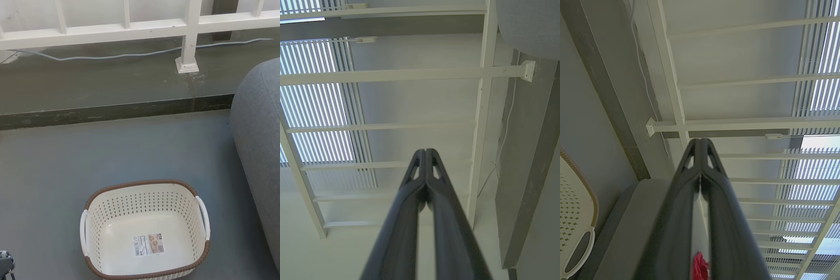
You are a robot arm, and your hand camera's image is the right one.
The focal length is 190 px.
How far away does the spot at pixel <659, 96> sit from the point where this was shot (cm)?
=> 99.9
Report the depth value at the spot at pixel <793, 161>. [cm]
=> 104.2
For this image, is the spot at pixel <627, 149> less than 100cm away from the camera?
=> yes
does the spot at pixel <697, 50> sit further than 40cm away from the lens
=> yes
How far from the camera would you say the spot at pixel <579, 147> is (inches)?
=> 22.7
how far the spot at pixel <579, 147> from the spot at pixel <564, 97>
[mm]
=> 155
